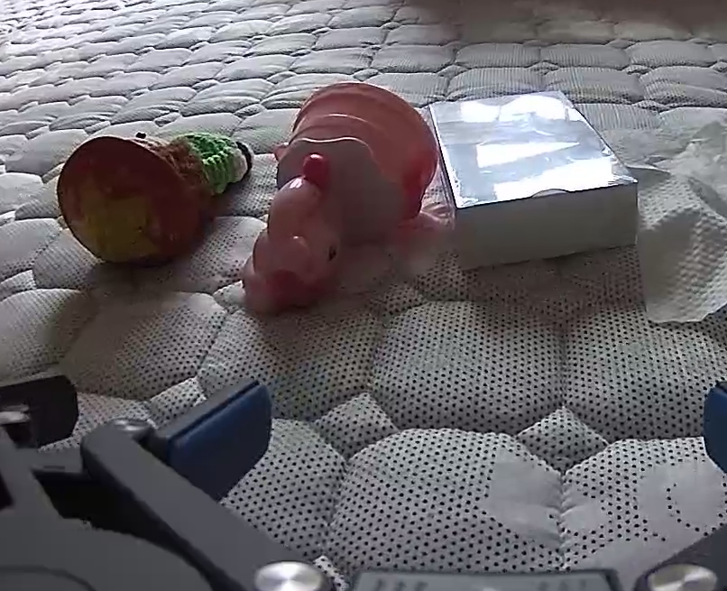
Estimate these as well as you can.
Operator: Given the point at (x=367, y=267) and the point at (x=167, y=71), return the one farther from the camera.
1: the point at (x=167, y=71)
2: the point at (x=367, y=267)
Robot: 1: the point at (x=167, y=71)
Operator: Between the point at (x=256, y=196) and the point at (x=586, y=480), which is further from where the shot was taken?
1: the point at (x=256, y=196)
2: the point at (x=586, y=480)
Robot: 1: the point at (x=256, y=196)
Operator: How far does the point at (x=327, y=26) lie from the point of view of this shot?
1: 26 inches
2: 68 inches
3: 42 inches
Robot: 1: 26 inches
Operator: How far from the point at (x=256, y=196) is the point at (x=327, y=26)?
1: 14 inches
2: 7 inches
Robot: 1: 14 inches
